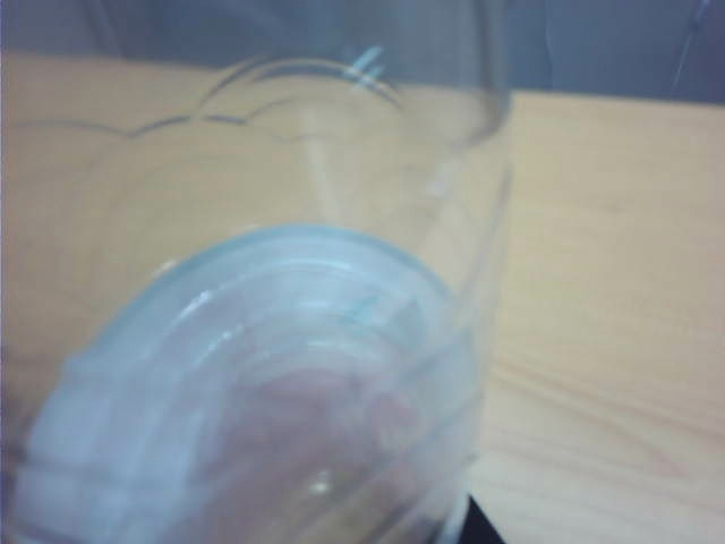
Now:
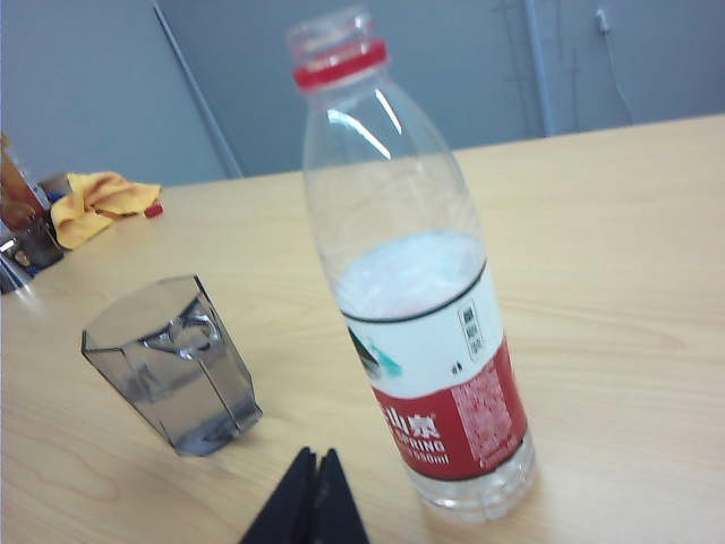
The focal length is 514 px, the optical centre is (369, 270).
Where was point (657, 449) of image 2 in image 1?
out of view
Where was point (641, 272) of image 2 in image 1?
[609, 325]
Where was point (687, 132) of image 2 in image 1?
[651, 121]
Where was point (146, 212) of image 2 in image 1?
out of view
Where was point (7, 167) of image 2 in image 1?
out of view
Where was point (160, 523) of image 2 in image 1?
out of view
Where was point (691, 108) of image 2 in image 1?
[607, 76]
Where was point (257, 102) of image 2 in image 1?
out of view
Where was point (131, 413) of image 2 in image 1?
out of view
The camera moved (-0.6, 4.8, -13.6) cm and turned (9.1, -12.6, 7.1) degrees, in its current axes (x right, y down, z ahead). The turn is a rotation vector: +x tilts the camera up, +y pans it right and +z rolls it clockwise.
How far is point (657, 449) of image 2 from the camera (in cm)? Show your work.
In image 1: out of view, so can't triangulate
Estimated depth ≈ 24.9 cm
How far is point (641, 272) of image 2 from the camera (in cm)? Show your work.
In image 1: (609, 325)
Lens distortion: small
Without the rotation = (609, 325) rotated by (-9.1, 12.6, -7.1) degrees = (787, 381)
Parallax in x = 787 - 641 = 146 px
Pixels from centre = 787 - 369 = 418 px
Depth = (focal length · move right - pixels from centre · move ahead) / parallax = (514 · (-0.6) - 418 · (-13.6)) / 146 = (-308.4 - (-5684.8)) / 146 = 5376.4 / 146 = 36.8 cm
